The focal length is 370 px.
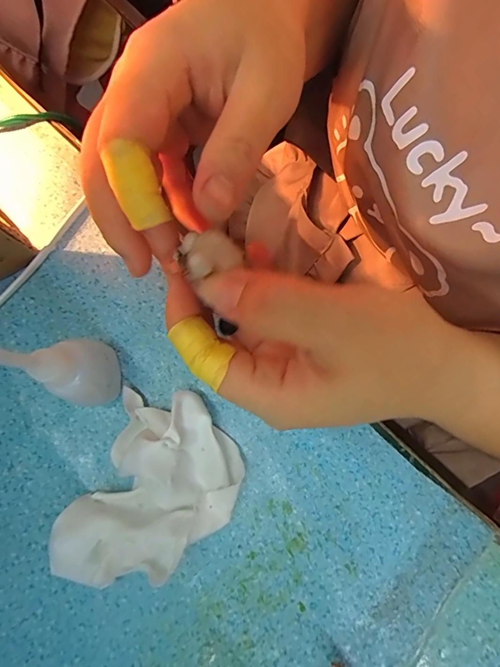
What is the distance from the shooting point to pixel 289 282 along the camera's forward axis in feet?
0.410

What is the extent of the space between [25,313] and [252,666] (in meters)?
0.231

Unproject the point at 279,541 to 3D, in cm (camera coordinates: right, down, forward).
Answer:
(1.6, 11.2, 20.1)

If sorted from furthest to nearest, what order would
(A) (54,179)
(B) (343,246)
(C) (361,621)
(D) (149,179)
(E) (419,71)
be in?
(B) (343,246) → (A) (54,179) → (C) (361,621) → (E) (419,71) → (D) (149,179)

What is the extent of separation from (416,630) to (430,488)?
7.0 centimetres

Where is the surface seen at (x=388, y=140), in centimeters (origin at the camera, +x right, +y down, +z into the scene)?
(6.5, -9.1, 17.5)

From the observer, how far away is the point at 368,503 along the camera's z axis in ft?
0.672

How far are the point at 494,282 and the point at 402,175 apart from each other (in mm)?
64

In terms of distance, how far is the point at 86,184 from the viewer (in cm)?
14.8

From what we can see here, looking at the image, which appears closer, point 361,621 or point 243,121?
point 243,121

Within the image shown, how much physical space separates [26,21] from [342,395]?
67.4 centimetres

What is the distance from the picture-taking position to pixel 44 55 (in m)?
0.521

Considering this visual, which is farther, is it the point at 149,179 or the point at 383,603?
the point at 383,603

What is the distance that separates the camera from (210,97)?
145mm

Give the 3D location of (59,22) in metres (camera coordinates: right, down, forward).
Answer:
(-0.260, -0.426, 0.510)

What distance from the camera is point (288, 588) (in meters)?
0.197

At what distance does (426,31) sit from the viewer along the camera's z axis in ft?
0.493

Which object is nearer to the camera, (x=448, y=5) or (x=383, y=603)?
(x=448, y=5)

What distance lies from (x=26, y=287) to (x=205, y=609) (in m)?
0.209

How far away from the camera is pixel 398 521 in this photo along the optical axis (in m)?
0.203

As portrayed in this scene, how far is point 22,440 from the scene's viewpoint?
212 millimetres

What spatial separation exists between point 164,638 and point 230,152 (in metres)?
0.234

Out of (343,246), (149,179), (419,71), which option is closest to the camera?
(149,179)
